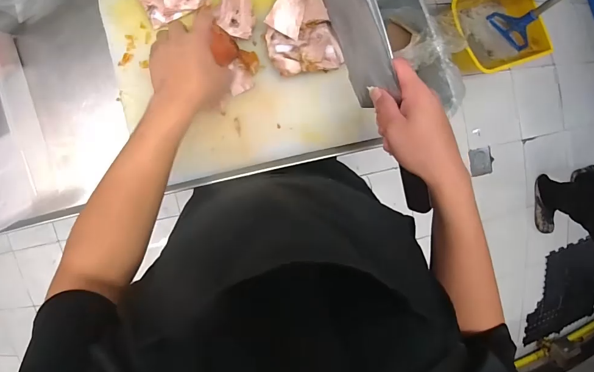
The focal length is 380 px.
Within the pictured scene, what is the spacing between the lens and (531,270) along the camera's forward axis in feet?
4.987

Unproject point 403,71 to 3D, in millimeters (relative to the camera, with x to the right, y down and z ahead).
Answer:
(110, -113, 353)

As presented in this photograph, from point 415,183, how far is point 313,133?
0.567 feet

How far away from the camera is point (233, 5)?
0.482m

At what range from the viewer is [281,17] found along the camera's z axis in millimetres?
464

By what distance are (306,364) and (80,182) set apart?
549 mm

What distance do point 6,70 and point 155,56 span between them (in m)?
0.274

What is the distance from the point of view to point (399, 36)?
3.000 ft

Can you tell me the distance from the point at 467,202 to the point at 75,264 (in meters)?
0.396

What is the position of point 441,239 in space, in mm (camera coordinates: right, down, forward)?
(153, 53, 368)

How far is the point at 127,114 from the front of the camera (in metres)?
0.501

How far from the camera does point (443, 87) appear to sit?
0.922 meters

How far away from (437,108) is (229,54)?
27.2 centimetres

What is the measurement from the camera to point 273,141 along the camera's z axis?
0.524 m

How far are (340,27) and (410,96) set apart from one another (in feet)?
0.365

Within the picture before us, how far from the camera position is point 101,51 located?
51.6 cm

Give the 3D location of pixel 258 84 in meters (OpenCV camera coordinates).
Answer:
(-0.051, -0.143, 0.515)

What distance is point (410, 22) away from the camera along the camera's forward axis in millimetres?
930
